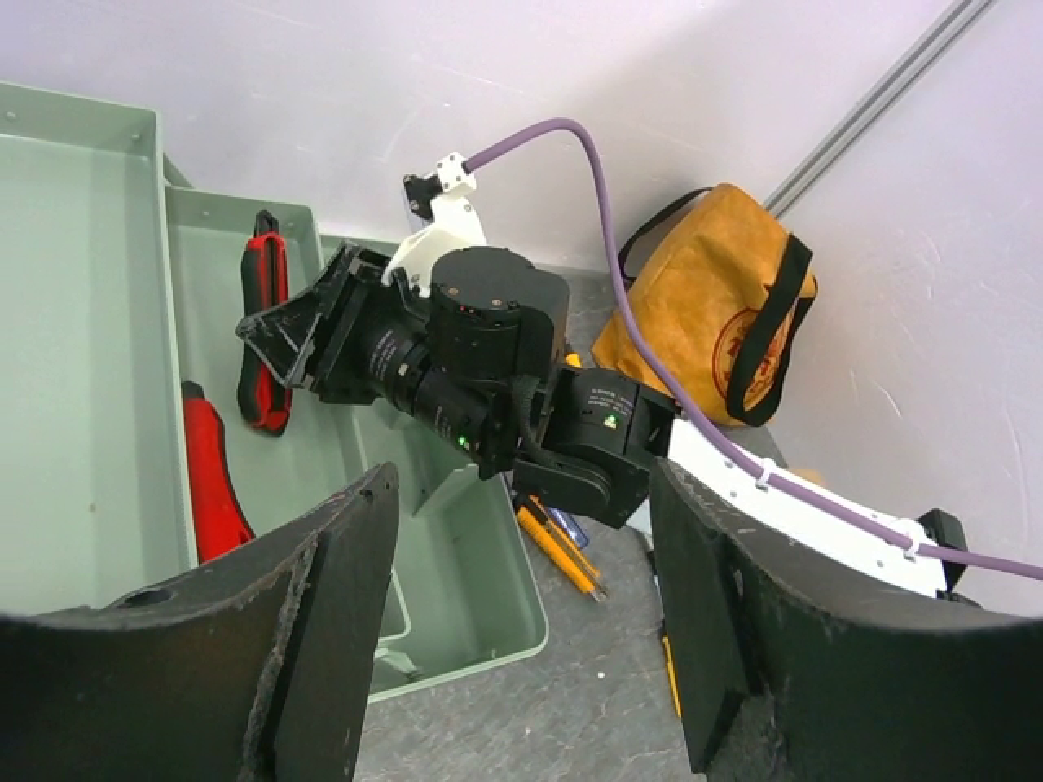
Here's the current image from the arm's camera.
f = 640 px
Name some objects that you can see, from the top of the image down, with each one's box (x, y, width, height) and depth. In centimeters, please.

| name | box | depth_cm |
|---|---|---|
| green plastic toolbox | [0, 83, 548, 616] | 40.3 |
| orange tool bag | [593, 184, 225, 241] | 80.6 |
| red and black tool | [181, 381, 75, 183] | 39.3 |

